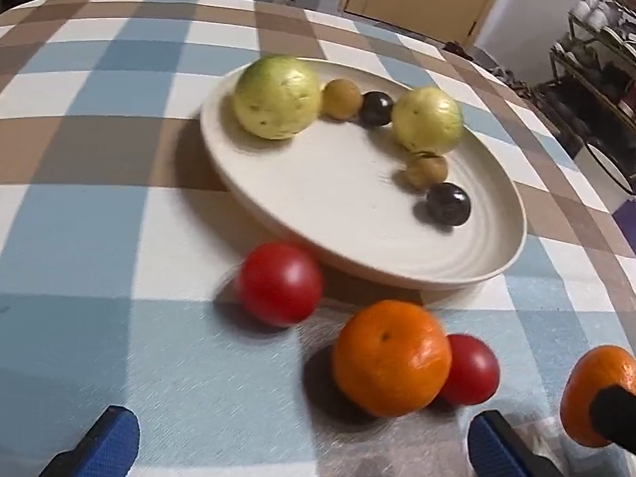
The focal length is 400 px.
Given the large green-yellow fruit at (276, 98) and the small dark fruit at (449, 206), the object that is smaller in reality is the small dark fruit.
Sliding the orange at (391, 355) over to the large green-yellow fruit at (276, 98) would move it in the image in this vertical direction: up.
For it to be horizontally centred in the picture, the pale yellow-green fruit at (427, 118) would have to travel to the left.
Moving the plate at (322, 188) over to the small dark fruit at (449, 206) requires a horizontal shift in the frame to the right.
